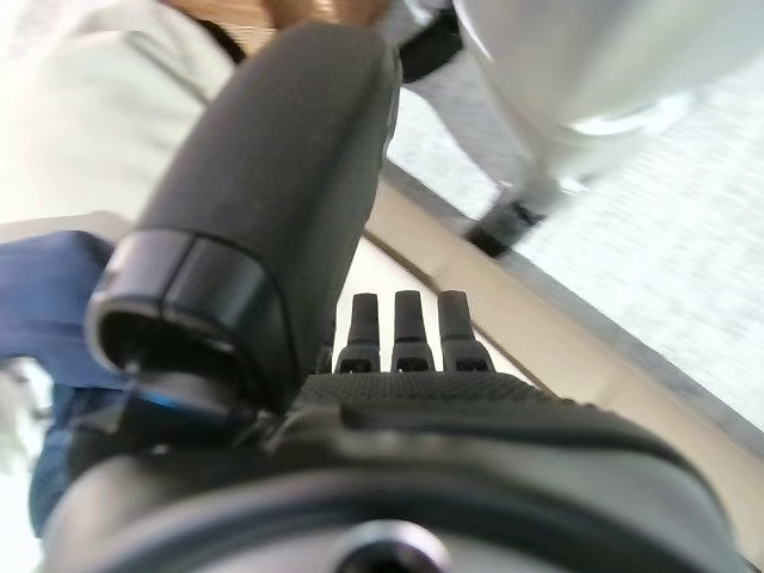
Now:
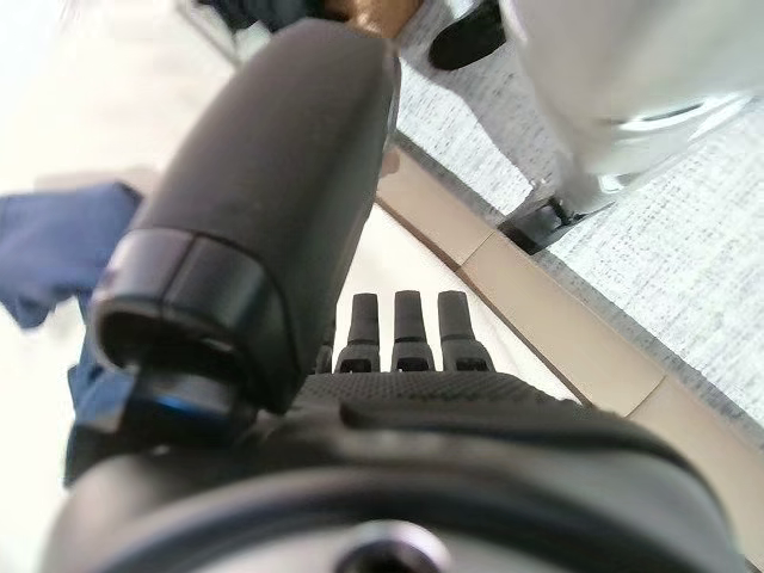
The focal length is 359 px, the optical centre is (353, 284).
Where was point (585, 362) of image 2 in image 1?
[555, 357]
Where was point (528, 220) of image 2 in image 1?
[494, 222]
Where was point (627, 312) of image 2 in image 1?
[591, 303]
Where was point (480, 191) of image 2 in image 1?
[447, 197]
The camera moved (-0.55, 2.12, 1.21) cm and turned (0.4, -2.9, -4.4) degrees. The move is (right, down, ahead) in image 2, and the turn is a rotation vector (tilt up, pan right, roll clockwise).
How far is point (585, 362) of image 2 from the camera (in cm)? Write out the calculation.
In image 1: (555, 357)
Lens distortion: small
With the camera's turn undone = (555, 357) rotated by (-0.4, 2.9, 4.4) degrees = (573, 378)
Shift in y = 378 - 362 = 16 px
Pixels from centre = 378 - 284 = 94 px
Depth = (focal length * move down - pixels from centre * move ahead) / shift = (359 * 2.12 - 94 * 1.21) / 16 = (761.08 - 113.74) / 16 = 647.34 / 16 = 40.5 cm
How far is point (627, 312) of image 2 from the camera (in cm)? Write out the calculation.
In image 1: (591, 303)
Lens distortion: small
With the camera's turn undone = (591, 303) rotated by (-0.4, 2.9, 4.4) degrees = (616, 326)
Shift in y = 326 - 312 = 14 px
Pixels from centre = 326 - 284 = 42 px
Depth = (focal length * move down - pixels from centre * move ahead) / shift = (359 * 2.12 - 42 * 1.21) / 14 = (761.08 - 50.82) / 14 = 710.26 / 14 = 50.7 cm
